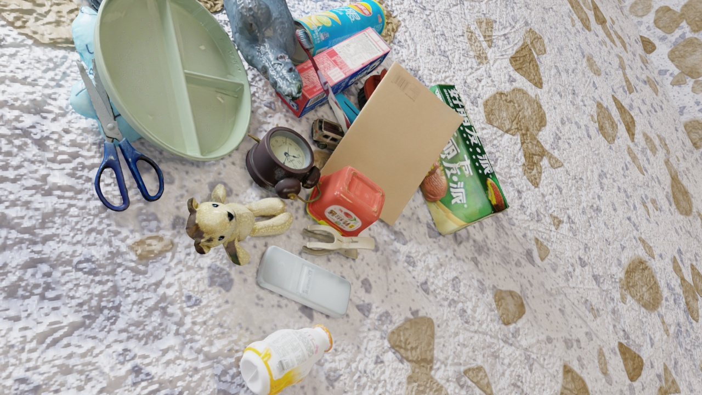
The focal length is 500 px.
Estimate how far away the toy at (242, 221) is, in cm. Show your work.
Edges: (186, 223), (292, 223)
Physical size ≈ 12.8 cm
Size in pixels = 292 − 186 = 106 px
Depth = focal length × physical size / size in pixels = 500 × 12.8 / 106 = 60.4 cm
